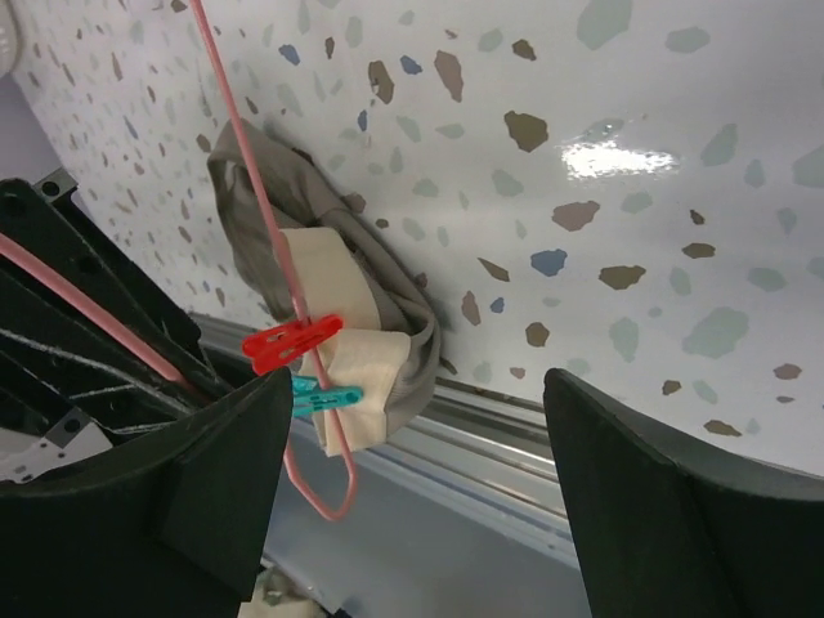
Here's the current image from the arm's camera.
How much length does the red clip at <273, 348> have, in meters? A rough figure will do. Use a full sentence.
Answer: The true length of the red clip at <273, 348>, not its pixel size, is 0.05 meters.
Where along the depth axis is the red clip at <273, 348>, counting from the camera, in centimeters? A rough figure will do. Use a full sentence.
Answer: In this image, the depth of the red clip at <273, 348> is roughly 23 centimeters.
